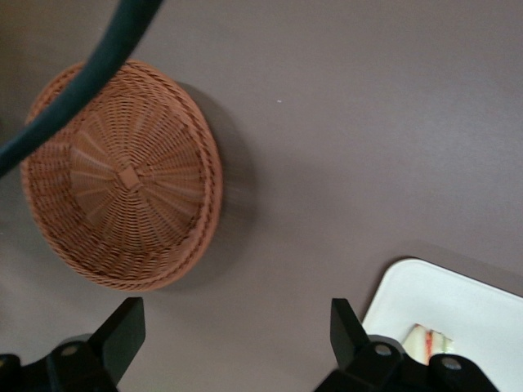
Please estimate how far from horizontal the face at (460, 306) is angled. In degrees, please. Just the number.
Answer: 0
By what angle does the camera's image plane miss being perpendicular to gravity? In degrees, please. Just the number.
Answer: 18
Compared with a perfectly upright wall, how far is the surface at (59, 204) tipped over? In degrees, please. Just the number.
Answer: 34
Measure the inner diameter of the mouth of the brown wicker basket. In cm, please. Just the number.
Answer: 27.3
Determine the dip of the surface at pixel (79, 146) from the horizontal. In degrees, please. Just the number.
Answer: 2
